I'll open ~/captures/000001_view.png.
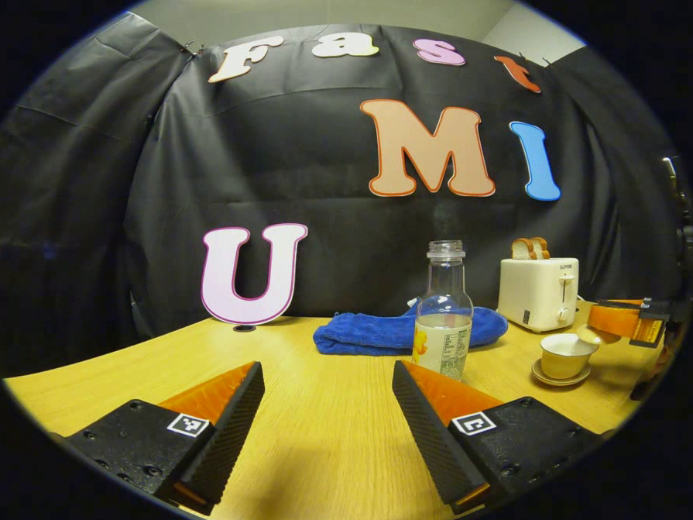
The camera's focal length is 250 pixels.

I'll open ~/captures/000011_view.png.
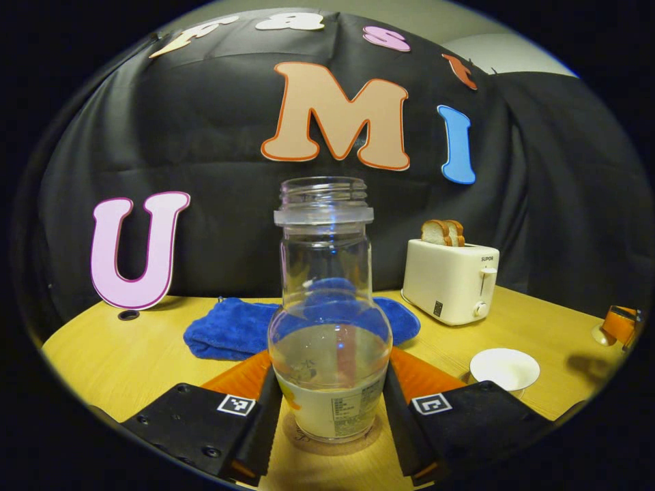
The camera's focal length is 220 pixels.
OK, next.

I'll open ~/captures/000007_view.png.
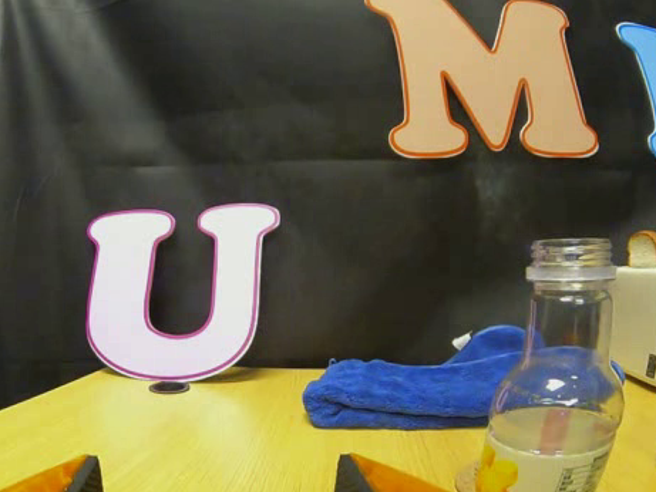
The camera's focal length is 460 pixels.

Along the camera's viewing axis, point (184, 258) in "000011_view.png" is forty-four centimetres out.
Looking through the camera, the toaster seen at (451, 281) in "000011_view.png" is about thirty-four centimetres away.
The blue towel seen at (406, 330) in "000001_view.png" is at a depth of thirty-nine centimetres.
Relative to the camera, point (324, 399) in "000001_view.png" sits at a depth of twenty-four centimetres.
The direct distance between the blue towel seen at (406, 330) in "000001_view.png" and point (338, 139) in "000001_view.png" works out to fifty-seven centimetres.
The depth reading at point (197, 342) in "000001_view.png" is forty centimetres.
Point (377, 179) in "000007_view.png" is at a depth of sixty-six centimetres.
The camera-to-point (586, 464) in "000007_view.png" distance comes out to fifteen centimetres.
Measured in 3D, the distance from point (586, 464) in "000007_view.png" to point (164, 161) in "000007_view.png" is seventy-one centimetres.
